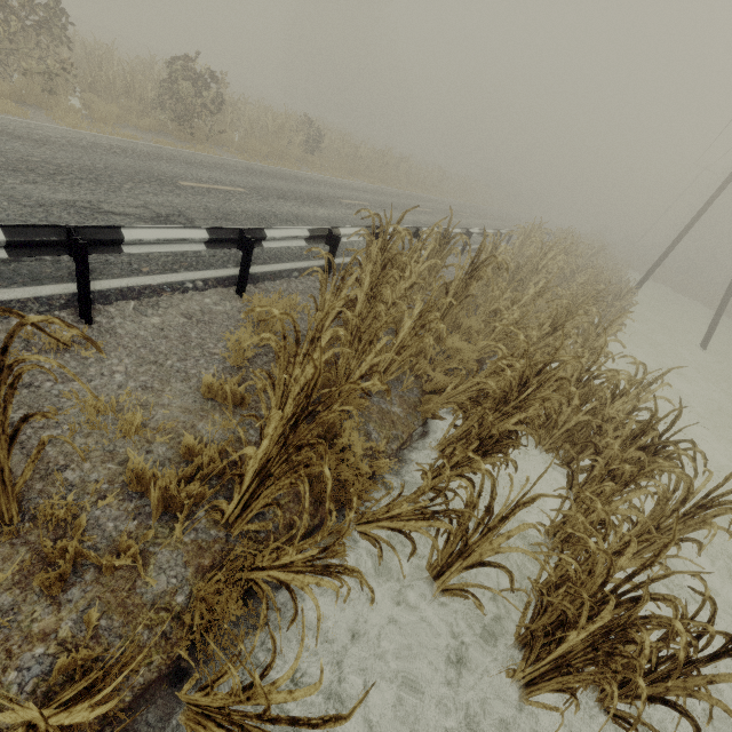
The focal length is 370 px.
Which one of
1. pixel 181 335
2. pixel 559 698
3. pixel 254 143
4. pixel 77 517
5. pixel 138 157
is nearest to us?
pixel 77 517

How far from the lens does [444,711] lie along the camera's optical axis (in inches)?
107

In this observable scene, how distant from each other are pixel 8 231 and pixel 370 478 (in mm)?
4046

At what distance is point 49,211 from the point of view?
16.8ft

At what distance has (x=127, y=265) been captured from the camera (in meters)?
4.82

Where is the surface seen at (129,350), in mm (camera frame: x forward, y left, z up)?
(3865, 2494, 163)

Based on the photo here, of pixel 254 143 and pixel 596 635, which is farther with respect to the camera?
pixel 254 143

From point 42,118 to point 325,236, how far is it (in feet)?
29.0

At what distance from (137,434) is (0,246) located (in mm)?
2125

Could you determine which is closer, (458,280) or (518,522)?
(518,522)

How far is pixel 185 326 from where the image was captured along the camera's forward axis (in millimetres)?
4523

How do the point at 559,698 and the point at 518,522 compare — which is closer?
the point at 559,698

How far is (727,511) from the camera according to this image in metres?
3.35

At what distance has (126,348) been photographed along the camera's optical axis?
3.88 meters

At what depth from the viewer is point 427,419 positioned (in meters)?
5.07

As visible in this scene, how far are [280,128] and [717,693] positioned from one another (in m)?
20.5

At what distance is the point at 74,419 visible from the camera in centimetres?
303

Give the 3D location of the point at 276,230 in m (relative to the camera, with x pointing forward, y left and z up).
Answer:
(5.75, 1.41, 2.13)

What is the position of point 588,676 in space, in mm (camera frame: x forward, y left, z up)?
(2340, -1422, -1985)

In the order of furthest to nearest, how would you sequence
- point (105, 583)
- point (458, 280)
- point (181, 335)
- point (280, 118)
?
point (280, 118) → point (458, 280) → point (181, 335) → point (105, 583)

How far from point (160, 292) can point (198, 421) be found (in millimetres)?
2290
